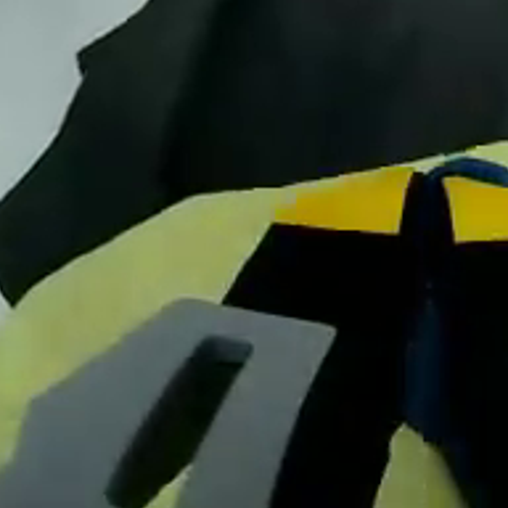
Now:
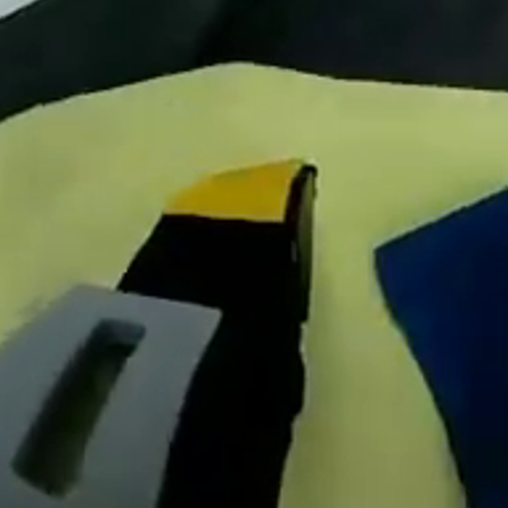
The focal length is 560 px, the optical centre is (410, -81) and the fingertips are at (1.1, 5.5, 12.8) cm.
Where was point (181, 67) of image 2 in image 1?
[155, 210]
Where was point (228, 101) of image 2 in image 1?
[201, 229]
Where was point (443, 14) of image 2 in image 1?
[361, 98]
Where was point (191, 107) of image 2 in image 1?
[171, 242]
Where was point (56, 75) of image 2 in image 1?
[55, 244]
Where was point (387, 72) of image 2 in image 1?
[325, 168]
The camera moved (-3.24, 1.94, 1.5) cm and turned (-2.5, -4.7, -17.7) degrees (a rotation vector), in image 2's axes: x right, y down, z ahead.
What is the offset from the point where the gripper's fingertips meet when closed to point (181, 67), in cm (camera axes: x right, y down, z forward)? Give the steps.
In image 1: (155, 210)
Lens distortion: too large to triangulate
Depth by eye ≈ 17.2 cm
Right of the camera ≈ -7.7 cm
Down from the camera ≈ 5.0 cm
From the fingertips = (right, down, depth) - fingertips = (-7.7, 5.0, 17.2) - (1.1, 5.5, 12.8) = (-8.8, -0.5, 4.4) cm
If I closed now, would that point be between the fingertips? no
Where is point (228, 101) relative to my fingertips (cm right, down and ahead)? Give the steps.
In image 1: (201, 229)
Lens distortion: too large to triangulate
Depth by eye ≈ 16.1 cm
Right of the camera ≈ -5.7 cm
Down from the camera ≈ 5.7 cm
From the fingertips = (right, down, depth) - fingertips = (-5.7, 5.7, 16.1) - (1.1, 5.5, 12.8) = (-6.8, 0.2, 3.3) cm
If I closed now, would that point be between the fingertips? no
